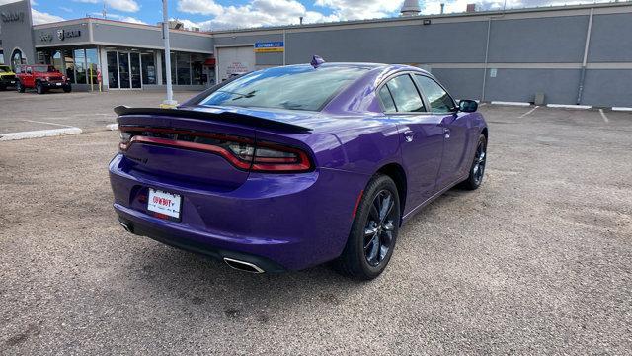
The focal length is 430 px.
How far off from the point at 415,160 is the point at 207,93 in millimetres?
1889

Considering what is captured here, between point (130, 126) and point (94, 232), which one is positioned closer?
point (130, 126)

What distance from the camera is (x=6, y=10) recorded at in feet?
119

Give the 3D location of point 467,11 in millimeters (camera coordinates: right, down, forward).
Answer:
(9091, -9979, 25828)

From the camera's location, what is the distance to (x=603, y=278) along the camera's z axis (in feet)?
10.5

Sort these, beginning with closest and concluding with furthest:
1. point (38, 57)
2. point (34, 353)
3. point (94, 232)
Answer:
point (34, 353) → point (94, 232) → point (38, 57)

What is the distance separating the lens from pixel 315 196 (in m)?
2.38

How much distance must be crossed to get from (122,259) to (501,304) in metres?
2.76

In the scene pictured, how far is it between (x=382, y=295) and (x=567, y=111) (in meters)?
20.7

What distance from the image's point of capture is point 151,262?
3.30 metres

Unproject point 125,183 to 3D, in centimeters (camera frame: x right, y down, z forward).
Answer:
(-126, 4, 285)

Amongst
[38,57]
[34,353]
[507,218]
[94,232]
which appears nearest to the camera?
[34,353]

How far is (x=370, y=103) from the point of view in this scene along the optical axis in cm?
319

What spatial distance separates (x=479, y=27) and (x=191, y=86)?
80.2 ft

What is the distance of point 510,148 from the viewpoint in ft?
30.2

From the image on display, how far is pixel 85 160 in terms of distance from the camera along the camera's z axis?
6.78 metres

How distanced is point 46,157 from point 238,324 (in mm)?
5964

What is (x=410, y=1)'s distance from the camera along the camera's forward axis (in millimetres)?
30812

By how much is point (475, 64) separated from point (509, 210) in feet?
72.6

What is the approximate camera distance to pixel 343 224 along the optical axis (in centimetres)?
265

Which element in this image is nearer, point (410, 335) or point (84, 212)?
point (410, 335)

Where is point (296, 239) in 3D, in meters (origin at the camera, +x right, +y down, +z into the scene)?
(-0.11, 0.34, 2.39)

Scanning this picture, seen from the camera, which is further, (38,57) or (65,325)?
(38,57)
